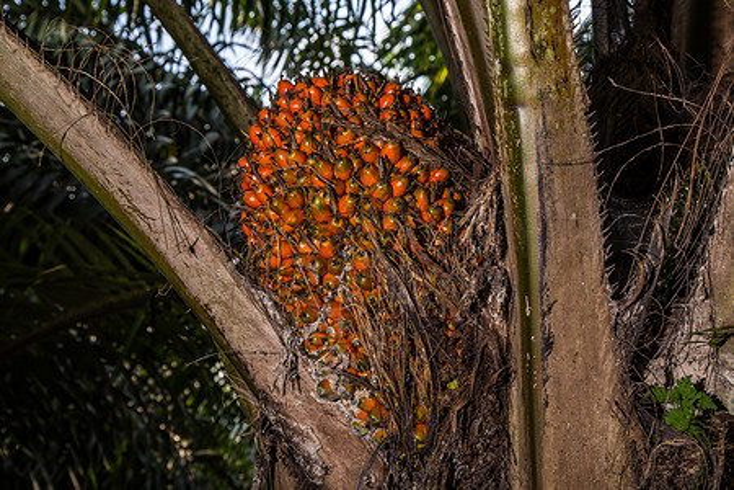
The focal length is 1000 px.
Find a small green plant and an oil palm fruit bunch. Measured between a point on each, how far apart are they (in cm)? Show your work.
Small green plant: at (684, 407), depth ~ 125.0 cm
Oil palm fruit bunch: at (356, 239), depth ~ 128.7 cm
Gap across the image ~ 45.9 cm
Depth gap = 128.7 - 125.0 = 3.7 cm
Total distance = sqrt(gap across the image**2 + depth gap**2) = sqrt(45.9**2 + 3.7**2) = 46.0 cm
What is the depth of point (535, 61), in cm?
107.8
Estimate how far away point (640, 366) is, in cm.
131.3
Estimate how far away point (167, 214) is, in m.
1.332
